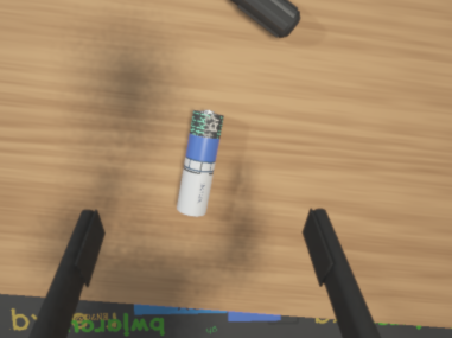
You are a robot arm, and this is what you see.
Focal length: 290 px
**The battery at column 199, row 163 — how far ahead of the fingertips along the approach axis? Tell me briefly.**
7.4 cm or so.

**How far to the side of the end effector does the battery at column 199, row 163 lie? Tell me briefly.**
Looks like 0.2 cm left.

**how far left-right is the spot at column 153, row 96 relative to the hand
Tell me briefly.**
3.4 cm left.

